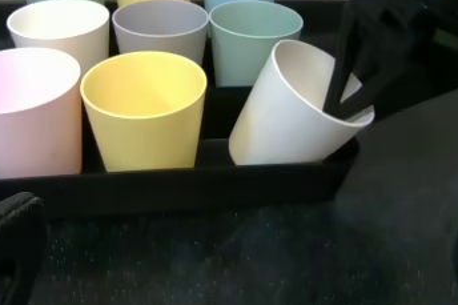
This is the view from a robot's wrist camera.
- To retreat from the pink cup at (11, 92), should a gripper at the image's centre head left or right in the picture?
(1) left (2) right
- (2)
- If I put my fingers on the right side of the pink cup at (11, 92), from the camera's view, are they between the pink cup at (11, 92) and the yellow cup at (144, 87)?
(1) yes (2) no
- (1)
